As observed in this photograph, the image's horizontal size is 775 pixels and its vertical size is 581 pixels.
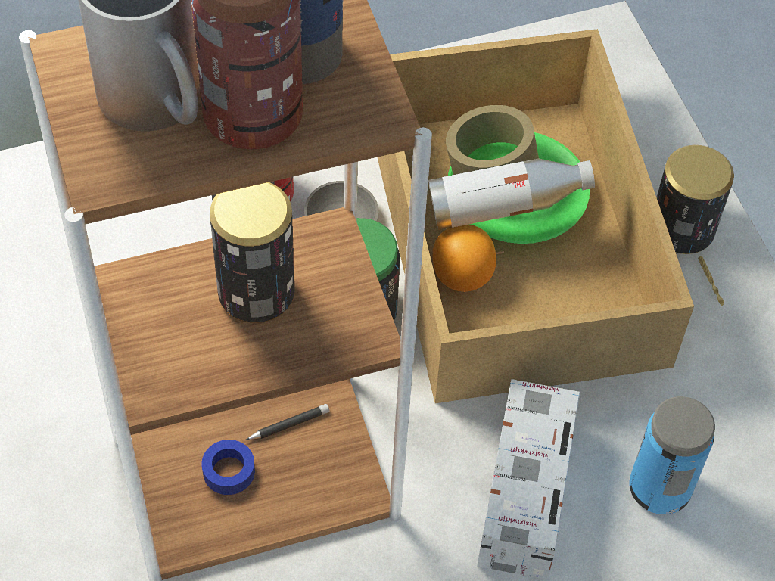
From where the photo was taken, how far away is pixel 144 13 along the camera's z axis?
44.15 inches

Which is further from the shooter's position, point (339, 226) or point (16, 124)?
point (16, 124)

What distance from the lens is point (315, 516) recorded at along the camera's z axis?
1.610 m

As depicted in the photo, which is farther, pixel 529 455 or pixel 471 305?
pixel 471 305

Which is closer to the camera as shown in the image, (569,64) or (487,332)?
(487,332)

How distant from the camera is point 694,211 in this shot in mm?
1745

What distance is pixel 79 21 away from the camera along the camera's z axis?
9.807 feet

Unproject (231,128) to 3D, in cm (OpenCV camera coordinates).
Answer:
(-10.4, -10.9, 108.9)

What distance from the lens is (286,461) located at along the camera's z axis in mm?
1643

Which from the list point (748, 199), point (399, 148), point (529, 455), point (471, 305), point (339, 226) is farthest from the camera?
point (748, 199)

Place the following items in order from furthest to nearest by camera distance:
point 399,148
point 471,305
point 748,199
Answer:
point 748,199 > point 471,305 > point 399,148

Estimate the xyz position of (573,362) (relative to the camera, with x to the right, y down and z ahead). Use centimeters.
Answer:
(19.3, 7.5, 168.4)

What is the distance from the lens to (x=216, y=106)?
3.539 ft

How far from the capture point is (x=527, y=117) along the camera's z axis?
1799mm

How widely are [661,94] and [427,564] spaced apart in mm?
676

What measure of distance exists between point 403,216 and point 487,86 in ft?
0.743

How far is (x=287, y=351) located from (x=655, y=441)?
0.393 meters

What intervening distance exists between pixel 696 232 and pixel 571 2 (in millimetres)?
1360

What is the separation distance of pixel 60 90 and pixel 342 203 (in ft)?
2.368

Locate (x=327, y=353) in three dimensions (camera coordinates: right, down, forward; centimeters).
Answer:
(-5.1, 5.3, 136.9)

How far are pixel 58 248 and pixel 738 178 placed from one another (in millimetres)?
1429

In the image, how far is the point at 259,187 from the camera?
4.303ft

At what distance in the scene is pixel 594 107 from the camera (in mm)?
1861
